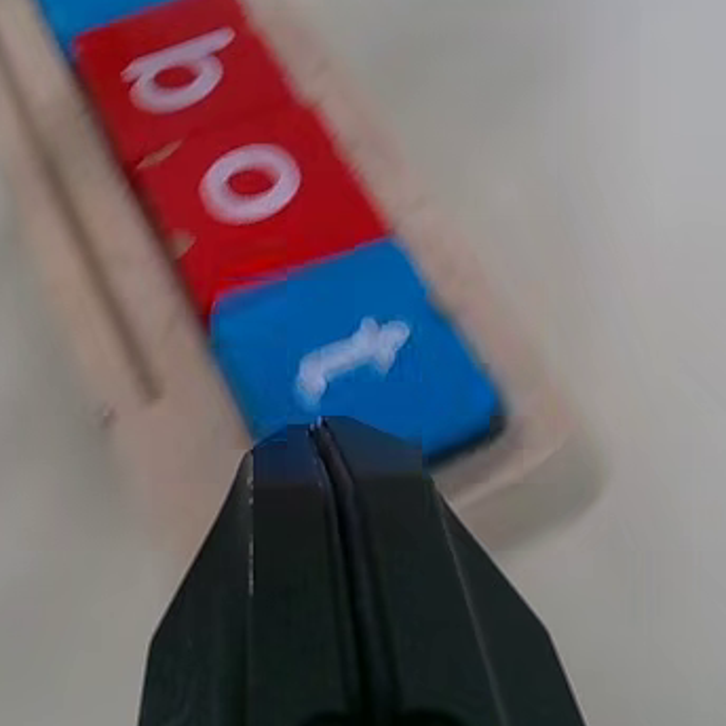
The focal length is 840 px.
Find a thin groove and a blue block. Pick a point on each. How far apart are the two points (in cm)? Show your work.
Thin groove: pixel (148, 387), depth ≈ 11.1 cm
Blue block: pixel (345, 338), depth ≈ 10.8 cm
Gap across the image ≈ 2.7 cm
Depth gap = 11.1 − 10.8 = 0.3 cm
Distance = √(gap across the image² + depth gap²) = √(2.7² + 0.3²) = 2.7 cm
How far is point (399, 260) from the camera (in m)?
0.112
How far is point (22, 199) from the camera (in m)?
0.126
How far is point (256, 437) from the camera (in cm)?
10.8
